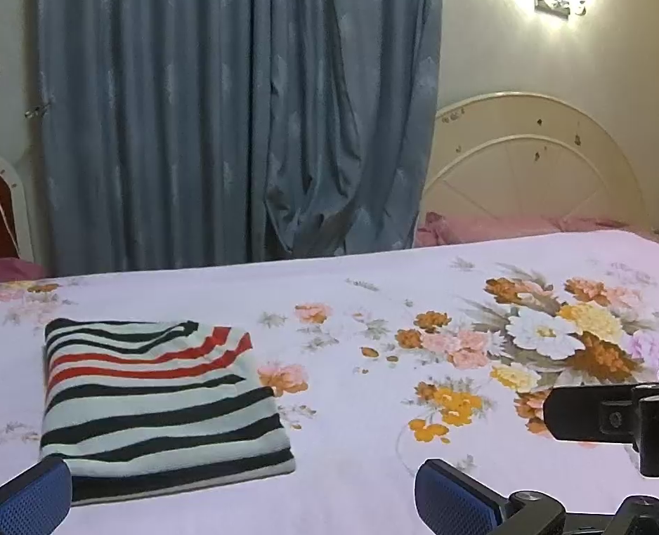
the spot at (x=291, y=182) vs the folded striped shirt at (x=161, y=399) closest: folded striped shirt at (x=161, y=399)
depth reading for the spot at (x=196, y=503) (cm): 37.5
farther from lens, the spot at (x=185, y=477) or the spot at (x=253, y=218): spot at (x=253, y=218)
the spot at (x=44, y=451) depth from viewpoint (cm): 37.5
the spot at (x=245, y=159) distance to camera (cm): 189.6
